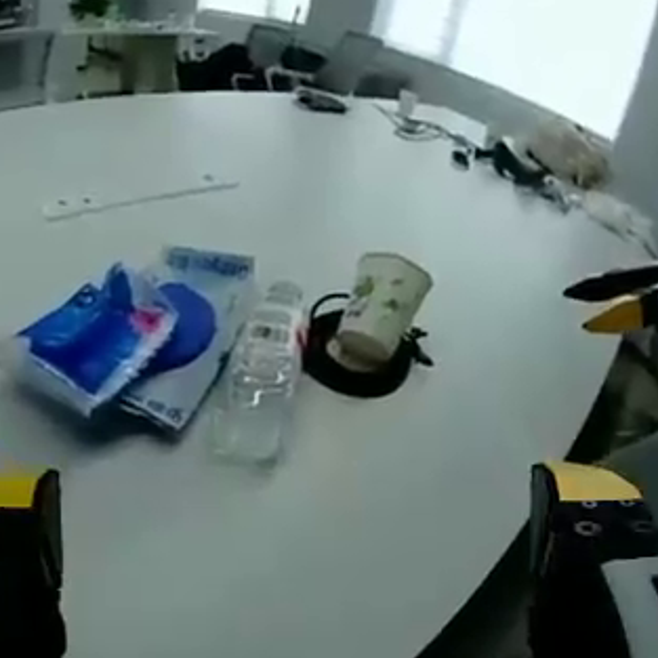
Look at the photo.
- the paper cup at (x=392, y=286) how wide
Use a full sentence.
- A grasp on the paper cup at (x=392, y=286) requires a jaw opening of about 0.057 meters.
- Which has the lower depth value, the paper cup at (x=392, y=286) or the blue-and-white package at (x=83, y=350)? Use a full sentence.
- In the comparison between the paper cup at (x=392, y=286) and the blue-and-white package at (x=83, y=350), the closer to the camera is the blue-and-white package.
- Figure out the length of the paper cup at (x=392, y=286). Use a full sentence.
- The physical length of the paper cup at (x=392, y=286) comes to roughly 0.098 meters.
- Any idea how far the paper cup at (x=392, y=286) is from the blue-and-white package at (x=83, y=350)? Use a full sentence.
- Going straight from the paper cup at (x=392, y=286) to the blue-and-white package at (x=83, y=350) covers 0.254 meters.
